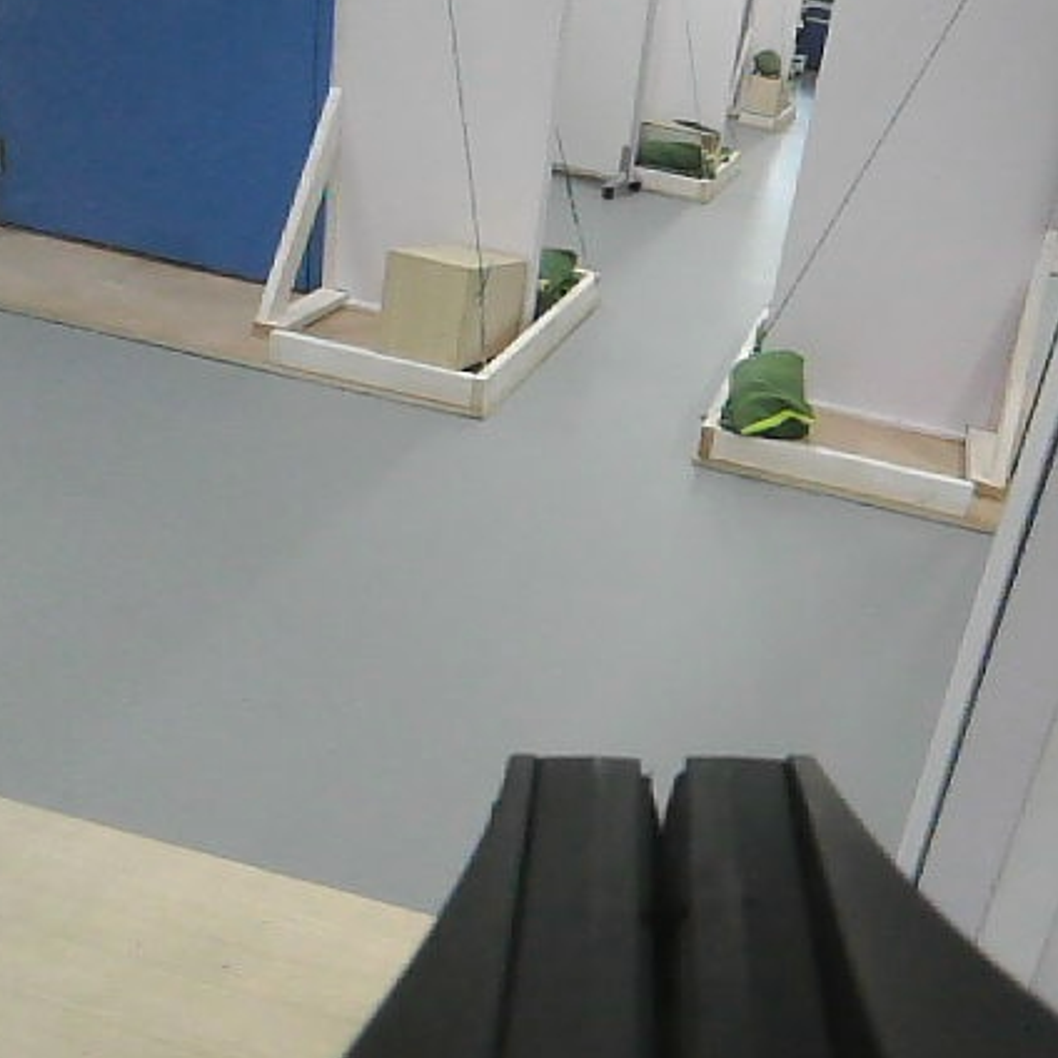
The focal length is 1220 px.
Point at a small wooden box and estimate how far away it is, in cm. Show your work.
Location: (430, 283)
Edges: (446, 365), (460, 246)
Span in pixels = √((460 − 446)² + (365 − 246)²) = 120 px
True span ≈ 29.2 cm
Distance = focal length × true span / span in pixels = 1220 × 29.2 / 120 = 296.9 cm
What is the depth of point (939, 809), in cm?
56.3
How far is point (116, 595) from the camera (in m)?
1.927
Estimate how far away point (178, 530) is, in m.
2.140
